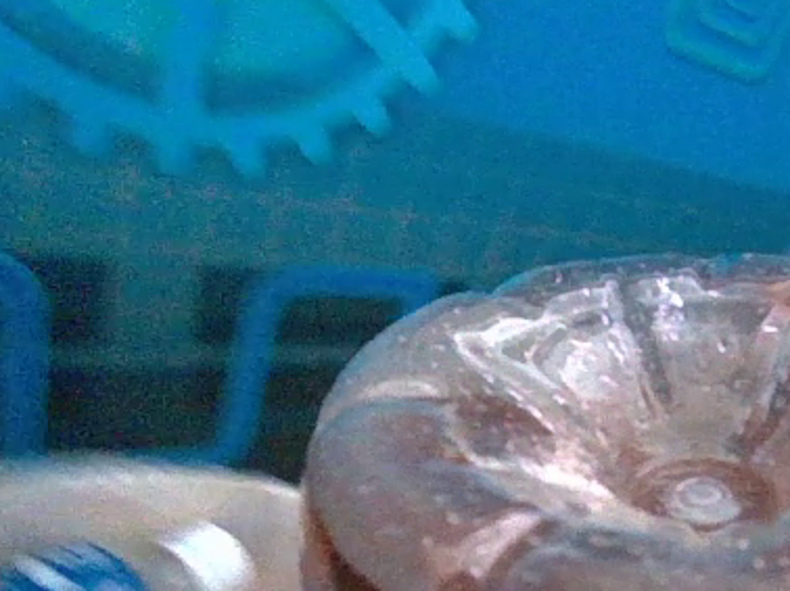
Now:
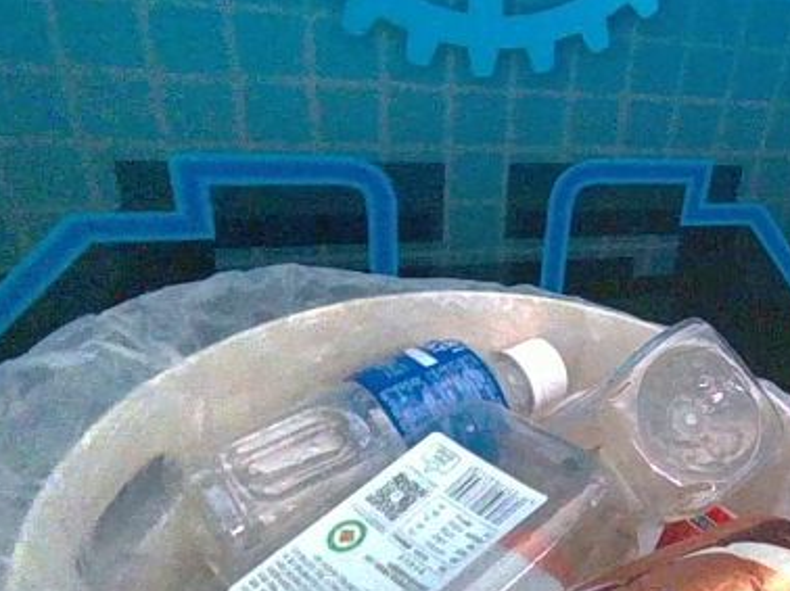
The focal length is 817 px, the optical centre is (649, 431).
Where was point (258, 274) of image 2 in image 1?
out of view
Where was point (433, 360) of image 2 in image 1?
[64, 581]
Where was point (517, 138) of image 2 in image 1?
[210, 241]
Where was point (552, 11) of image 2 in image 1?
[263, 115]
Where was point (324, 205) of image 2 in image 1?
out of view
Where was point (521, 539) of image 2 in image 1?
out of view
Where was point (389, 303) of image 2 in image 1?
[13, 492]
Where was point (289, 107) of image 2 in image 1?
out of view
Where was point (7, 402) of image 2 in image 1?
out of view
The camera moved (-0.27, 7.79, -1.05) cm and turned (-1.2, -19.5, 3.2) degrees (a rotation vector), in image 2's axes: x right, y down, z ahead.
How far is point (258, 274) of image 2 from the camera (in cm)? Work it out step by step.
In image 1: out of view, so can't triangulate
Depth by eye ≈ 30.9 cm
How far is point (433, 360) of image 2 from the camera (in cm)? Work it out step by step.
In image 1: (64, 581)
Lens distortion: too large to triangulate
Depth by eye ≈ 32.0 cm
